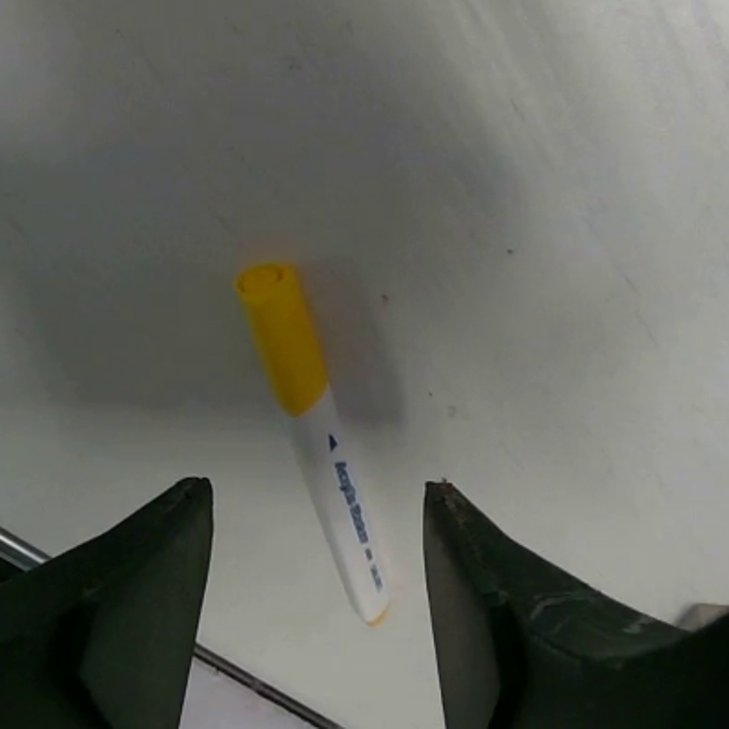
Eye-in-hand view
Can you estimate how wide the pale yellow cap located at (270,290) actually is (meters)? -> About 0.012 m.
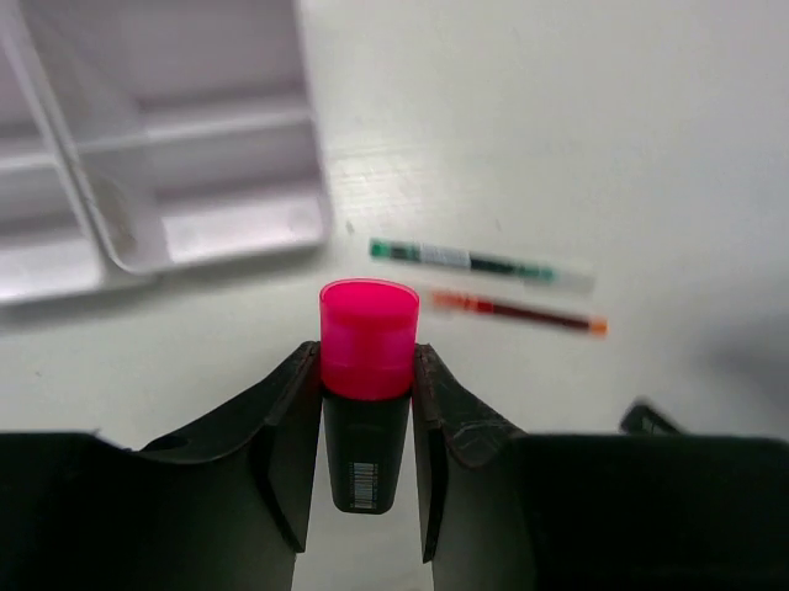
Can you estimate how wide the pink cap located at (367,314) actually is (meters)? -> About 0.024 m.
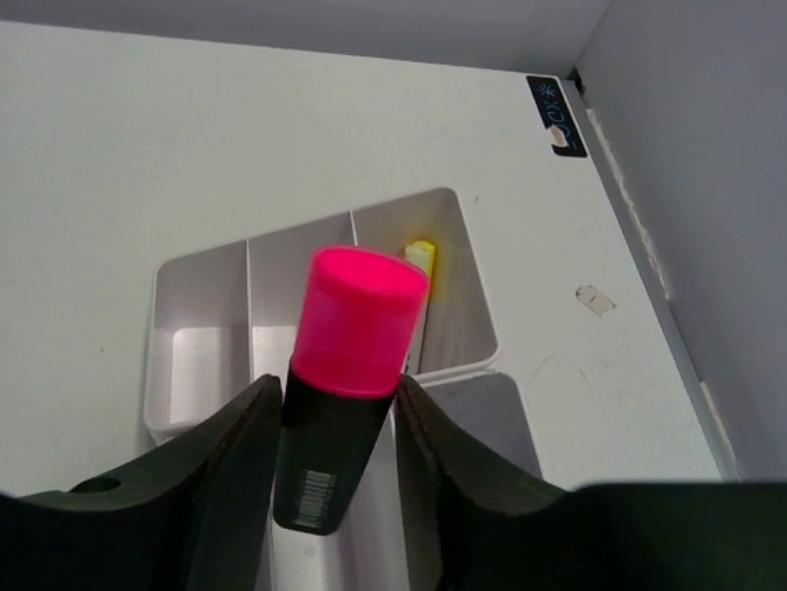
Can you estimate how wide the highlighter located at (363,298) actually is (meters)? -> About 0.027 m.
